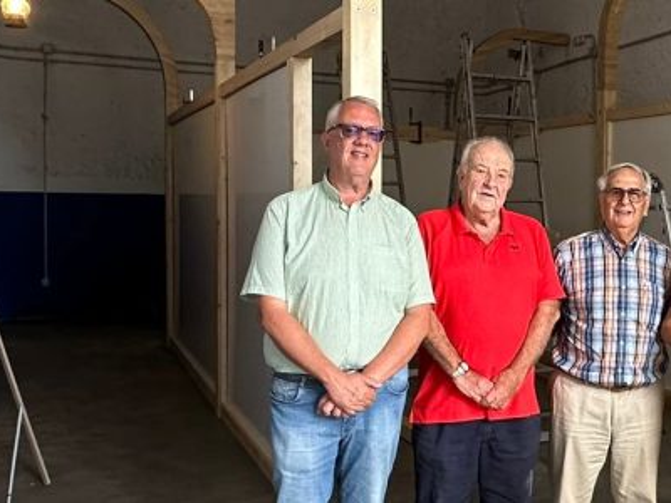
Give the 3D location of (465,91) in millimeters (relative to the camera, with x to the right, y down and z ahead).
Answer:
(777, -955, 6511)

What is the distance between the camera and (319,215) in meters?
2.64

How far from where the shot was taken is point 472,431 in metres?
2.77

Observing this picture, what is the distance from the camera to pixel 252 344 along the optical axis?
497 centimetres

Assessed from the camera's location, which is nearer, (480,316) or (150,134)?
(480,316)

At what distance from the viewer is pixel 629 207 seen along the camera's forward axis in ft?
9.28

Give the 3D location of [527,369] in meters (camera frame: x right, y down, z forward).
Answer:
(0.49, 0.30, 2.76)

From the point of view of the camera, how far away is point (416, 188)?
8556 millimetres

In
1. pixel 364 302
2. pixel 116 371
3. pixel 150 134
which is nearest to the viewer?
pixel 364 302

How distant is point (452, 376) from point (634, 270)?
1.93 feet

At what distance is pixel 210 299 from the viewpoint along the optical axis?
6462 millimetres

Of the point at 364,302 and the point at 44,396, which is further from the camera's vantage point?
the point at 44,396

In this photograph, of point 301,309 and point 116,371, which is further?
point 116,371

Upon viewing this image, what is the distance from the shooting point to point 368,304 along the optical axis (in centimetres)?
262

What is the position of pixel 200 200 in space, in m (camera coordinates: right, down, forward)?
(-0.81, -0.32, 7.00)

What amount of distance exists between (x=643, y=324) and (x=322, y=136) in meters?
0.97

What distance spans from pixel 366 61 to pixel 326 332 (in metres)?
1.07

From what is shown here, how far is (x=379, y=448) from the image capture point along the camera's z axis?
8.90ft

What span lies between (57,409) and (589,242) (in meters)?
4.44

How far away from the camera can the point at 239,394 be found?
555 centimetres

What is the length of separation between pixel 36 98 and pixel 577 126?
6.10 meters

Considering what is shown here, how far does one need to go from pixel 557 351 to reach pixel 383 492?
0.63 metres

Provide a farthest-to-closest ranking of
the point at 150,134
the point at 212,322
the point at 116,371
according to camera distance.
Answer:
the point at 150,134 → the point at 116,371 → the point at 212,322
